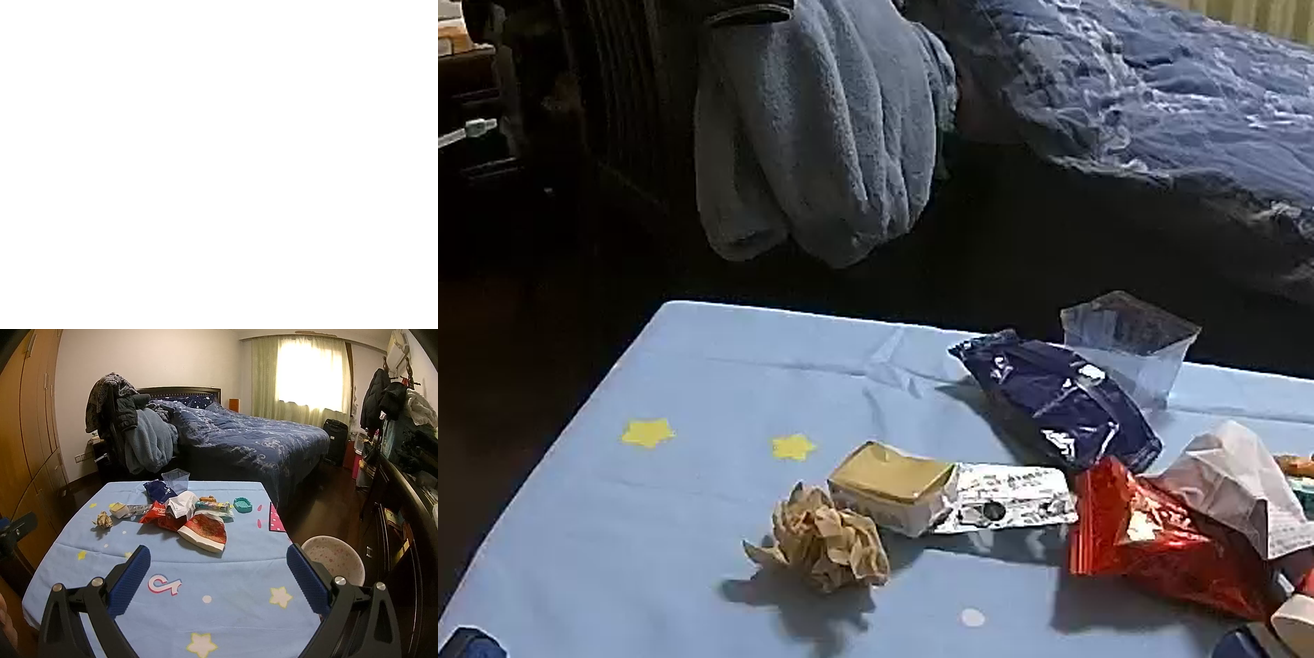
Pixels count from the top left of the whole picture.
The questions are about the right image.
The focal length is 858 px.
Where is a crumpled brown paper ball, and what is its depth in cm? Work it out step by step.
Position in the image: (821, 542)
Edge pixels: (772, 513), (879, 585)
Apparent span = sqrt((879 - 772)**2 + (585 - 513)**2) = 129 px
Real span ~ 5.5 cm
Depth = focal length * real span / apparent span = 858 * 5.5 / 129 = 36.6 cm
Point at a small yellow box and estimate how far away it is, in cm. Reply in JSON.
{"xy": [892, 485], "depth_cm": 37.9}
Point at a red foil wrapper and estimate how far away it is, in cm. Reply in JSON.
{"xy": [1162, 542], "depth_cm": 34.7}
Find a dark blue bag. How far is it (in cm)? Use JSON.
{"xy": [1058, 394], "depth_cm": 45.8}
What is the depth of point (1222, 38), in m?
2.020
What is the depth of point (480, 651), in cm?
10.1
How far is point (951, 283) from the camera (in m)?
1.119
